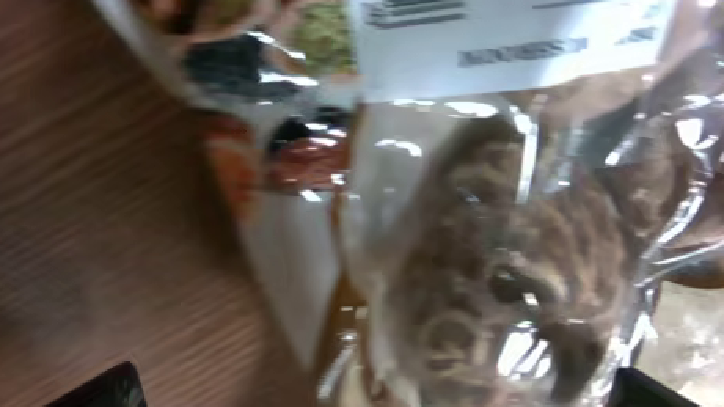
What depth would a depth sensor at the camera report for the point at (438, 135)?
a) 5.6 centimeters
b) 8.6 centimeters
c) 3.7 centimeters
b
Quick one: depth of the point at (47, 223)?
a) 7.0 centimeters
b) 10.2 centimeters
b
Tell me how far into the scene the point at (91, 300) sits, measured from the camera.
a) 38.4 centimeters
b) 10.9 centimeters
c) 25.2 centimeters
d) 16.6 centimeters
b
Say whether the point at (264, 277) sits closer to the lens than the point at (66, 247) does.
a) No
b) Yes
b
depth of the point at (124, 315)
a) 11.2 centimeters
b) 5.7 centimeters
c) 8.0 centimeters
a
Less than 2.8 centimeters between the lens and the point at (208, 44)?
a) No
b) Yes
a
